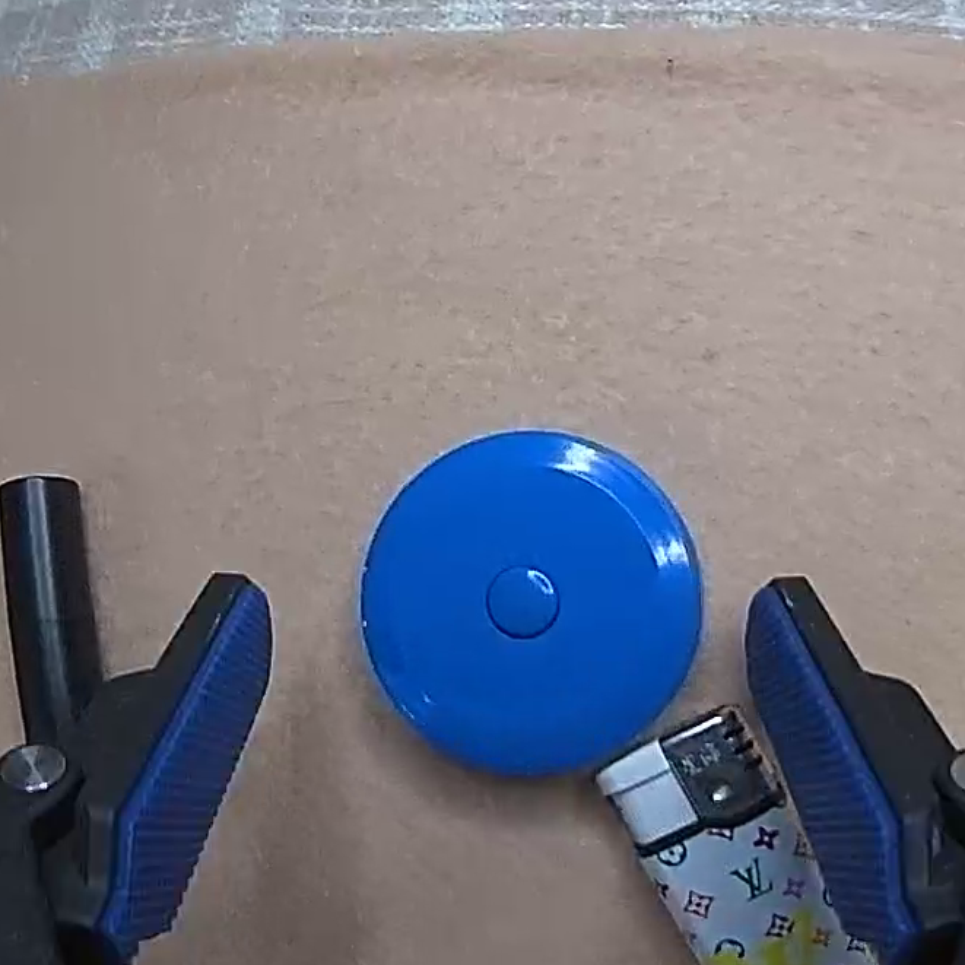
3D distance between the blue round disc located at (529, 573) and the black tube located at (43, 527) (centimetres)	9.0
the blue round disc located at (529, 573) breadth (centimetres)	5.0
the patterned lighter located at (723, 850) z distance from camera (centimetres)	11.2
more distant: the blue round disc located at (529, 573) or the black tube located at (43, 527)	black tube
